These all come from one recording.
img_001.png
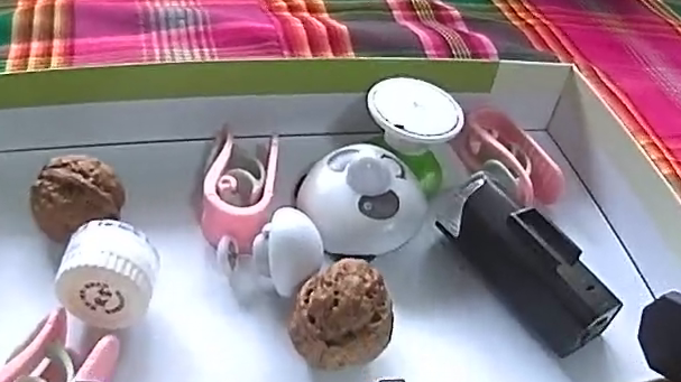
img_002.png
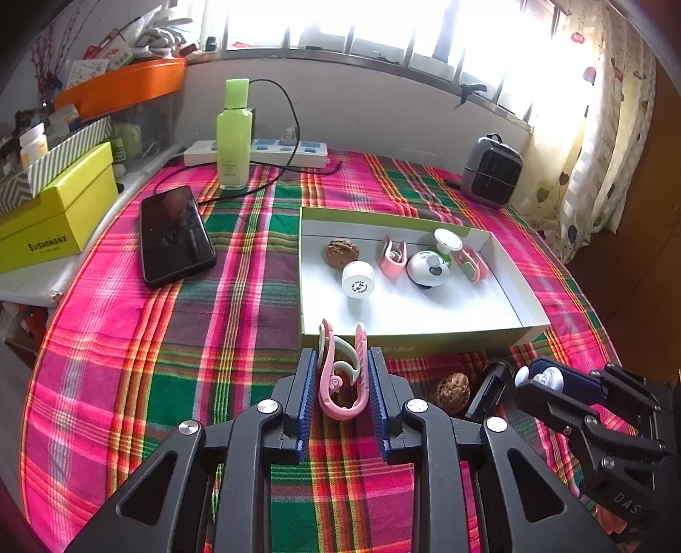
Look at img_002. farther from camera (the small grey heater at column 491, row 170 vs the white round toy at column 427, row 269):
the small grey heater
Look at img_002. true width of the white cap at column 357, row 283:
2.7 centimeters
